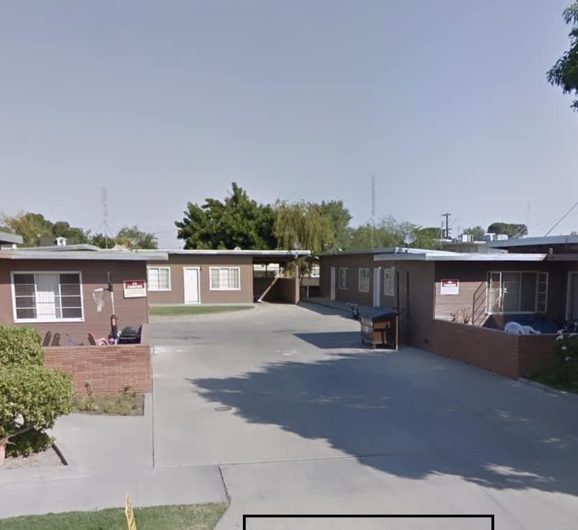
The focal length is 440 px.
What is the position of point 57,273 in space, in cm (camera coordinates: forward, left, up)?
(1152, 608, -22)

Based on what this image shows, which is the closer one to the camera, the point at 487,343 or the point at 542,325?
the point at 487,343

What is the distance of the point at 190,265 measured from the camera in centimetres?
2611

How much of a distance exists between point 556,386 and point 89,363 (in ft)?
29.6

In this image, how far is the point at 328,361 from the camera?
1162cm

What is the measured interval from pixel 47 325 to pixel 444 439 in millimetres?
10173

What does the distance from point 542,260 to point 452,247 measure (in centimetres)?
1809

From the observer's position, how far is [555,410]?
743 cm

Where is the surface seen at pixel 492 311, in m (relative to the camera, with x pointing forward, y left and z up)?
(13.80, -6.40, -1.47)

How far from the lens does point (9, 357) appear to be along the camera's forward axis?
6.72 meters

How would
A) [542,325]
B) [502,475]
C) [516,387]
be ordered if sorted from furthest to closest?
[542,325] → [516,387] → [502,475]

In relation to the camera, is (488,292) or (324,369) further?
(488,292)

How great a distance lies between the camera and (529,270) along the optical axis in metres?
13.9

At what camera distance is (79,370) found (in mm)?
8094

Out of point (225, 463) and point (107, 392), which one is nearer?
point (225, 463)

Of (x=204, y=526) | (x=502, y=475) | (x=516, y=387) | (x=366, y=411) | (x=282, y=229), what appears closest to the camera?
(x=204, y=526)

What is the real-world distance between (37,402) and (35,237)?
42.2 m

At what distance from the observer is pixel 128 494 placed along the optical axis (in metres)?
4.55

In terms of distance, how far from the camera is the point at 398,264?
15.0 metres

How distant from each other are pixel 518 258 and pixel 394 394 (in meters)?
6.82

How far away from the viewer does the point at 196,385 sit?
913cm

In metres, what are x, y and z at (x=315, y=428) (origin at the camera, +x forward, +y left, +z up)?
(6.65, -0.40, -2.47)

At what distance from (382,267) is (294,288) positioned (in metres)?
7.88
